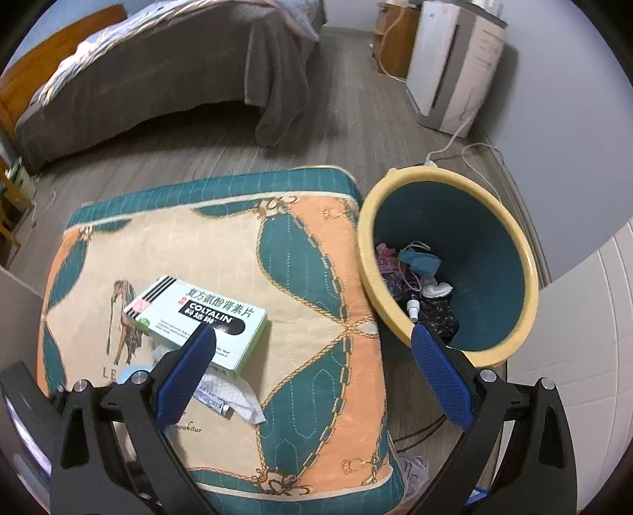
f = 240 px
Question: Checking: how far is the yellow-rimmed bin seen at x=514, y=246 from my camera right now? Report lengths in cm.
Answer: ~25.4 cm

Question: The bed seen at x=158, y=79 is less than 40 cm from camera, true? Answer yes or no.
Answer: no

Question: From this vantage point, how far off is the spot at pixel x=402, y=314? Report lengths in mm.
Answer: ~197 mm

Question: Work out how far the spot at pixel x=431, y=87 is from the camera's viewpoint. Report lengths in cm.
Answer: ~66.6 cm

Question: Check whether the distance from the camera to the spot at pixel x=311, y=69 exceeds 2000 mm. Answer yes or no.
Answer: no

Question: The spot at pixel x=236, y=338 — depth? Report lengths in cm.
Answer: ~18.2 cm

